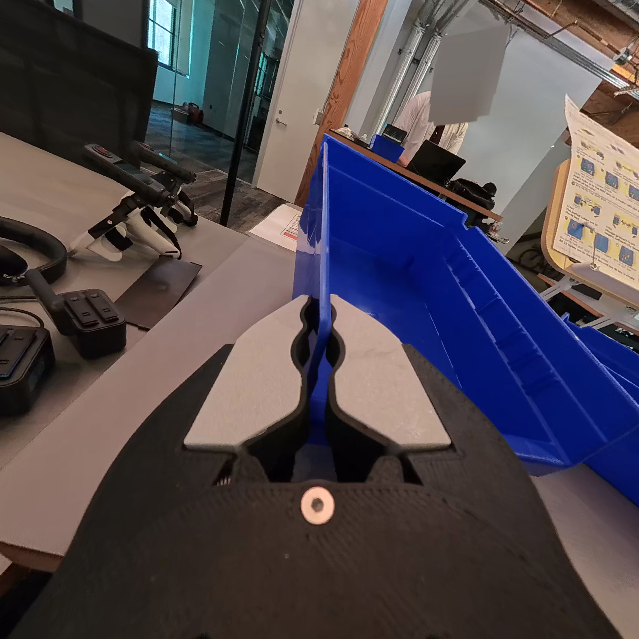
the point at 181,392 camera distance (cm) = 7.5
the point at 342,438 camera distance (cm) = 7.1
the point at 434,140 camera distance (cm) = 212.2
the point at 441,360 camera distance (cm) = 28.4
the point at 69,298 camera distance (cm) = 31.2
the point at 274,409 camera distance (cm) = 7.1
